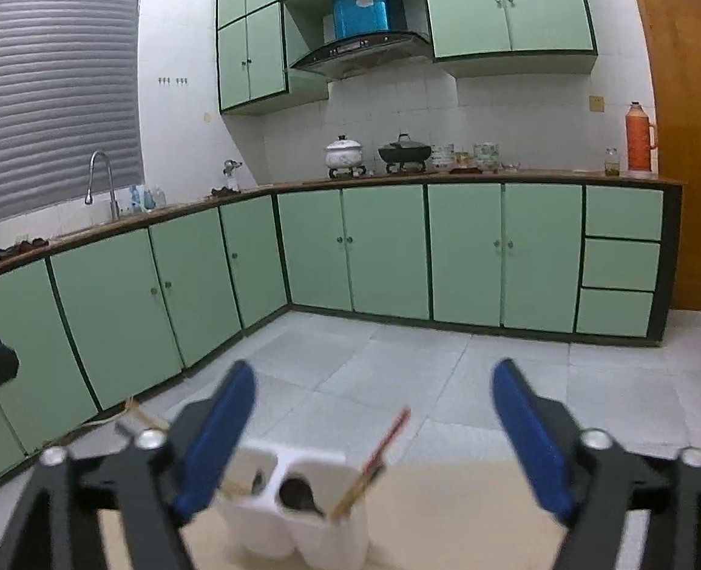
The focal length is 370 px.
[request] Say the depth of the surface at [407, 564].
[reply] 0.30 metres
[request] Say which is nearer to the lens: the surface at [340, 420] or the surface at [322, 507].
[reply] the surface at [322, 507]
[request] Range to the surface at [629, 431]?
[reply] 0.92 metres
